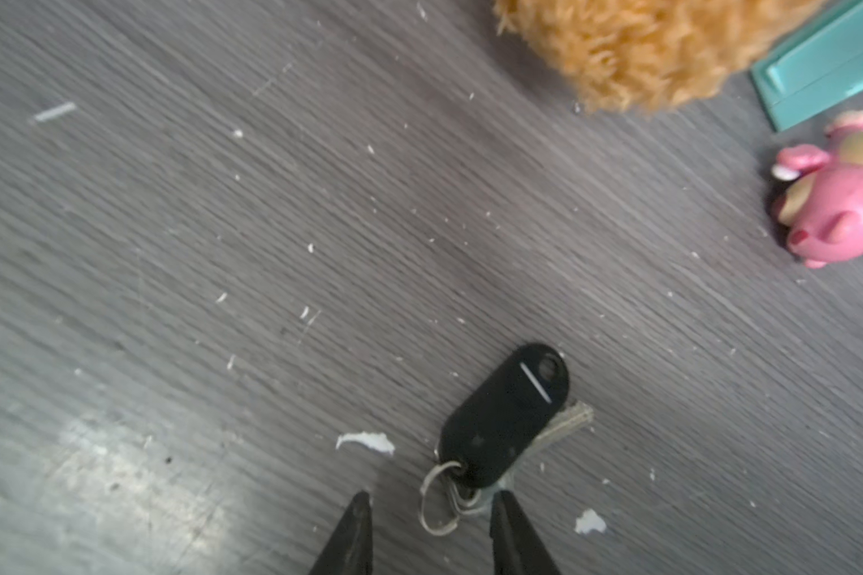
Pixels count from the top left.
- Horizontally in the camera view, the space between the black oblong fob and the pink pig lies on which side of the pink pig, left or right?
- left
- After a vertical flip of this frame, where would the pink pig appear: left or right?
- right
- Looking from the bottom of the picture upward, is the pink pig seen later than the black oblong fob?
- yes
